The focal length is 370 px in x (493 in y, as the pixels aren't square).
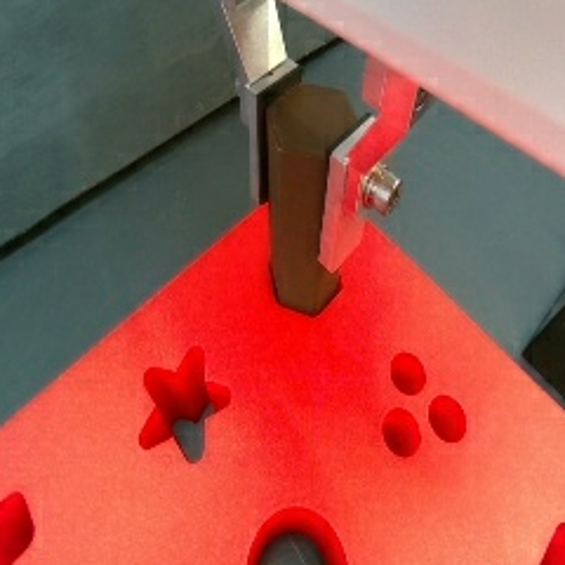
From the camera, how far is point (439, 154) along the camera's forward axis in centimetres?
28.9

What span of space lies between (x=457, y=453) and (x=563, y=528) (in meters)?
0.039

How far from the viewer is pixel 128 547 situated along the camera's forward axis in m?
0.127

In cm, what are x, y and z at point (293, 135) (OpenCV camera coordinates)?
(0.3, -3.7, 12.3)

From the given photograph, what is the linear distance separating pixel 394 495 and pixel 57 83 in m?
0.277

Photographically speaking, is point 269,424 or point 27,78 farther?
point 27,78

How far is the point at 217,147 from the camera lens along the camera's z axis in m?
0.294

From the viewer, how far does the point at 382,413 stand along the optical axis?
5.82 inches

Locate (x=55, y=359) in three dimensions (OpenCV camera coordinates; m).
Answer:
(-0.133, 0.034, 0.213)

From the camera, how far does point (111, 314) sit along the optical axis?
0.226m

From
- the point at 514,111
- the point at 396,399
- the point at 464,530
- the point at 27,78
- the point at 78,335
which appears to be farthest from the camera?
the point at 27,78

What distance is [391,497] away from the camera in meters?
0.134

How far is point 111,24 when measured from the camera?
0.263 meters

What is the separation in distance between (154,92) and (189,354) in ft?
0.617

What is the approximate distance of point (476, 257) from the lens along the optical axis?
0.244m

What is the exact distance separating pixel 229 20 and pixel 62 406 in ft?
0.424

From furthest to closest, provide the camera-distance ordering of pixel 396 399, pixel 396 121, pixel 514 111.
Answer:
1. pixel 396 399
2. pixel 396 121
3. pixel 514 111

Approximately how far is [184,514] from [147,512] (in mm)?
14

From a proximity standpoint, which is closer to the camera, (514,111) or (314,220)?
(514,111)

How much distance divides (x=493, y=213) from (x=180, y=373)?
0.229 metres

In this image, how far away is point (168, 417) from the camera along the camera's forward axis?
18.2 cm

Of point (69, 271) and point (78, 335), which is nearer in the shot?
point (78, 335)

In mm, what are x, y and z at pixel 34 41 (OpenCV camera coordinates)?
(-164, -119, 241)
